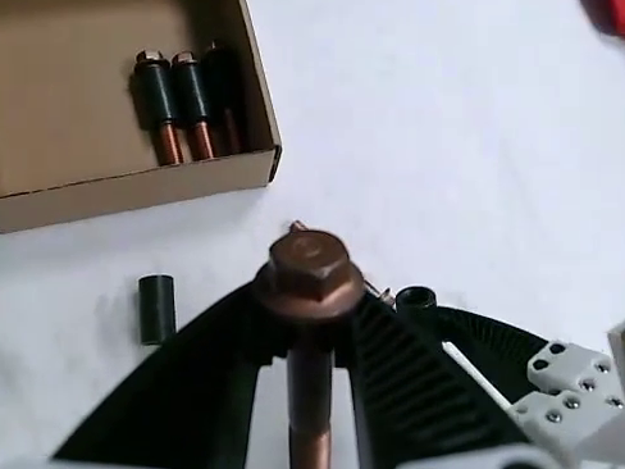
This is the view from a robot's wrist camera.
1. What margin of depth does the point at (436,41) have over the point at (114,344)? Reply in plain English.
Seen from the camera, the point at (436,41) lies further off than the point at (114,344) by about 9.6 cm.
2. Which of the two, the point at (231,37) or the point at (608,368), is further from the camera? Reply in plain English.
For the point at (231,37) versus the point at (608,368), the deeper object is the point at (231,37).
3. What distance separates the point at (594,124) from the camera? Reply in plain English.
The distance between the camera and the point at (594,124) comes out to 40.1 cm.
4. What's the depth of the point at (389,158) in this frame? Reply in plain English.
The depth of the point at (389,158) is 36.6 cm.
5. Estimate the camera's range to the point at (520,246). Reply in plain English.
The picture puts the point at (520,246) at a depth of 36.2 cm.
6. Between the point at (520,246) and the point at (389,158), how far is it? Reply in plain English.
Straight-line distance, the point at (389,158) to the point at (520,246): 10.0 cm.
